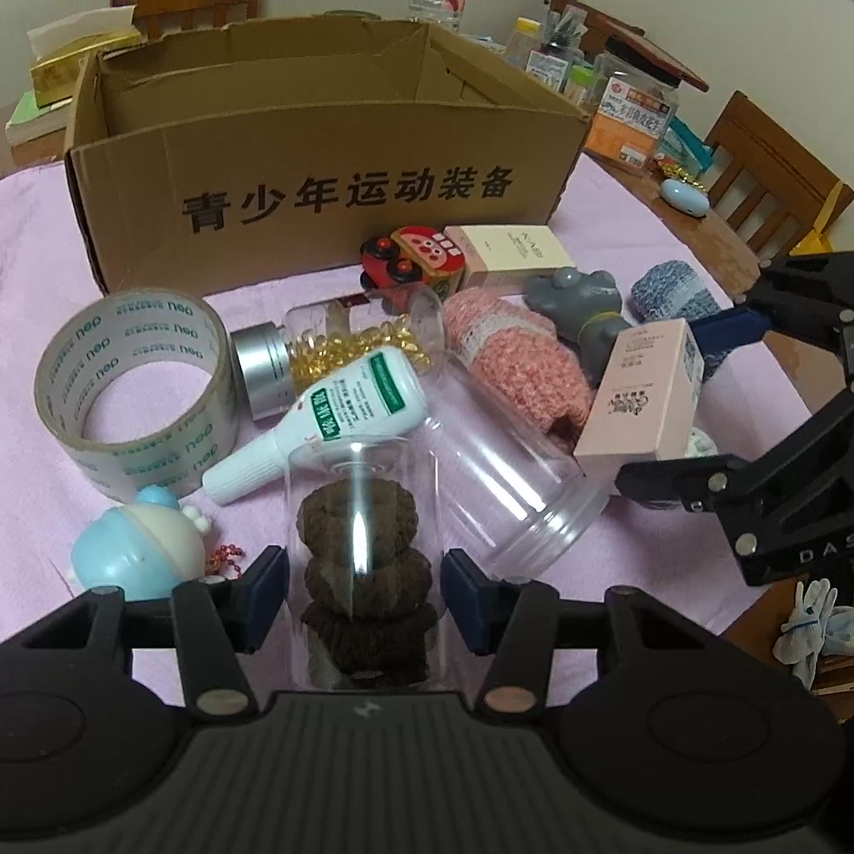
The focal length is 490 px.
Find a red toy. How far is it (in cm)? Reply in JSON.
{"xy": [417, 253], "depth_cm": 24.7}
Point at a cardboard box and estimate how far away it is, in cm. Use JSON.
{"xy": [234, 155], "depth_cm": 18.5}
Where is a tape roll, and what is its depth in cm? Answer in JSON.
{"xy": [129, 330], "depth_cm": 20.4}
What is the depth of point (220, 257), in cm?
23.4
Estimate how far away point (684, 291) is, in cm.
25.4
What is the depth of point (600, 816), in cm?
3.6
